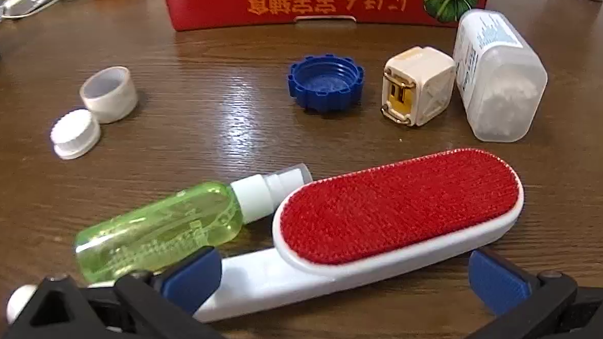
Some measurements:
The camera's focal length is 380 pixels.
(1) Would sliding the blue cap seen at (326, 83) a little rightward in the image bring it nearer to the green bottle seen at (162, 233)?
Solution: no
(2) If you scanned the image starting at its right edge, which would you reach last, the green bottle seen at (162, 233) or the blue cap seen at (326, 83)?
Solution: the green bottle
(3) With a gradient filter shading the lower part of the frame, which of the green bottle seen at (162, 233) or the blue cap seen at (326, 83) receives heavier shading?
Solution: the green bottle
